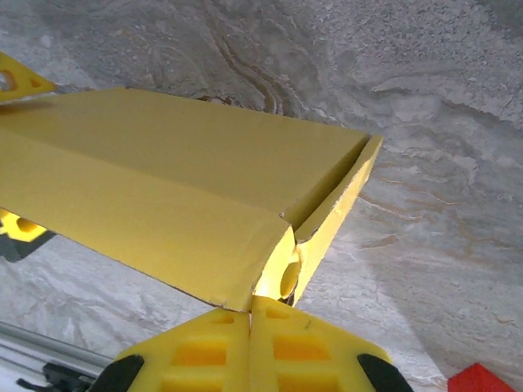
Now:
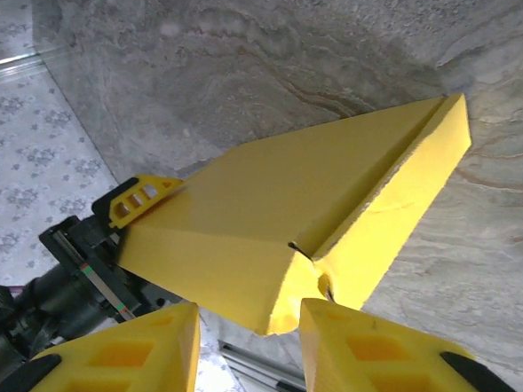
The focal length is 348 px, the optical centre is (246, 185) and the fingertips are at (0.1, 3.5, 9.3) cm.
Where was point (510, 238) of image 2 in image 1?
[361, 244]
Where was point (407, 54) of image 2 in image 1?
[353, 69]
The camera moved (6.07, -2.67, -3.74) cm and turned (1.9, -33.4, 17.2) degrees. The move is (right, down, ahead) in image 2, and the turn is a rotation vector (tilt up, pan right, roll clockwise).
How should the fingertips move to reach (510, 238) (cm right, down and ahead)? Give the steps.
In image 1: (361, 244)
Lens distortion: small
Corrected for the turn = (361, 244) rotated by (-1.9, 33.4, -17.2) degrees = (712, 192)
Shift in x = 712 - 510 = 202 px
Pixels from centre = 712 - 246 = 466 px
Depth = (focal length * move right - pixels from centre * move ahead) / shift = (348 * 6.07 - 466 * (-3.74)) / 202 = (2112.36 - (-1742.84)) / 202 = 3855.2 / 202 = 19.1 cm
Right of the camera ≈ 14.7 cm
Down from the camera ≈ 2.9 cm
Offset = (right, down, depth) - fingertips = (14.7, 2.9, 19.1) - (0.1, 3.5, 9.3) = (14.6, -0.6, 9.8) cm
Would closing now pinch that exact spot? no
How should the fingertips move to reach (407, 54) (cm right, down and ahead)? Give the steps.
In image 1: (353, 69)
Lens distortion: small
Corrected for the turn = (353, 69) rotated by (-1.9, 33.4, -17.2) degrees = (590, -41)
Shift in x = 590 - 407 = 183 px
Pixels from centre = 590 - 246 = 344 px
Depth = (focal length * move right - pixels from centre * move ahead) / shift = (348 * 6.07 - 344 * (-3.74)) / 183 = (2112.36 - (-1286.56)) / 183 = 3398.92 / 183 = 18.6 cm
Right of the camera = (x - centre x) * depth / focal length = (407 - 246) * 18.6 / 348 = 8.6 cm
Down from the camera = (y - centre y) * depth / focal length = (54 - 185) * 18.6 / 348 = -7.0 cm
Offset = (right, down, depth) - fingertips = (8.6, -7.0, 18.6) - (0.1, 3.5, 9.3) = (8.5, -10.5, 9.3) cm
Would closing now pinch that exact spot? no
